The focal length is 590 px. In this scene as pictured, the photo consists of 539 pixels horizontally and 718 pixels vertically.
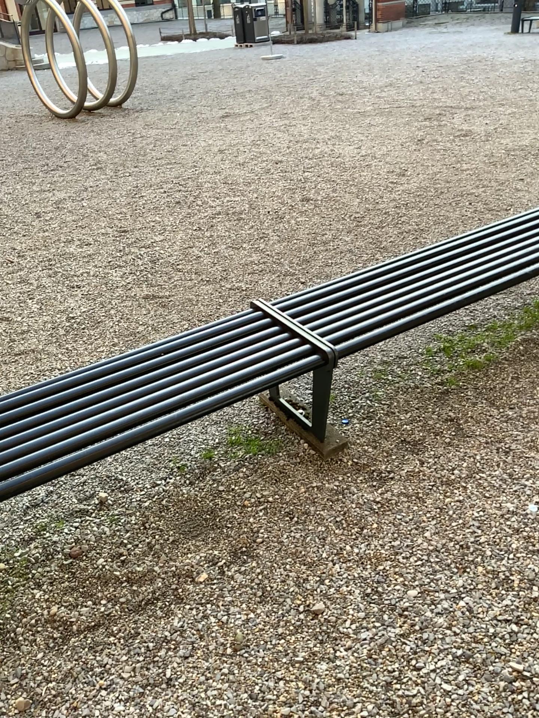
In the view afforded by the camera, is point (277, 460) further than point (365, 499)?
Yes

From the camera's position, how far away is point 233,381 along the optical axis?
1.98 metres

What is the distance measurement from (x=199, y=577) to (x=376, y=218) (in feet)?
11.1

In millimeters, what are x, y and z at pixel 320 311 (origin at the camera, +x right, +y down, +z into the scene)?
(204, -157, 2332)

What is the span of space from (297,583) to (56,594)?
0.75 metres

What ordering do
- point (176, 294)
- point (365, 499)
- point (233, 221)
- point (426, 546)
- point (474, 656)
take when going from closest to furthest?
point (474, 656), point (426, 546), point (365, 499), point (176, 294), point (233, 221)

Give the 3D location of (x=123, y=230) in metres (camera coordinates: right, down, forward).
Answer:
(-1.17, -0.98, 4.80)

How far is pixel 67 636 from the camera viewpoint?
1711 millimetres

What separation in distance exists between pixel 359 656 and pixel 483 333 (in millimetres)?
1822

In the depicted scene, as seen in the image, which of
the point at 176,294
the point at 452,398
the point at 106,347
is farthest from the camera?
the point at 176,294

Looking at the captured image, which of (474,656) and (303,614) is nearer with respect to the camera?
(474,656)

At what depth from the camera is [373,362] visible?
2.87 metres

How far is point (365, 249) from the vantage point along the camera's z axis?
13.6 feet

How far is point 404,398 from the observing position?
261 centimetres

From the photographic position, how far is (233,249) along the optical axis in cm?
428

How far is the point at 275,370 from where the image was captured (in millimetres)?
2062

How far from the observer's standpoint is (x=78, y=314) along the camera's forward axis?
359cm

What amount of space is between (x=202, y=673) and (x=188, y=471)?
84 centimetres

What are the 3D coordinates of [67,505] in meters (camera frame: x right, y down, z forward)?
(-0.74, 0.57, 2.19)

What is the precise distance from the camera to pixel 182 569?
6.19ft

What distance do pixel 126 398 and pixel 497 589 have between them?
1.27 meters

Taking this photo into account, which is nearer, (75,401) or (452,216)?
(75,401)

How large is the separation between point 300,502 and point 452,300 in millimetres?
1016
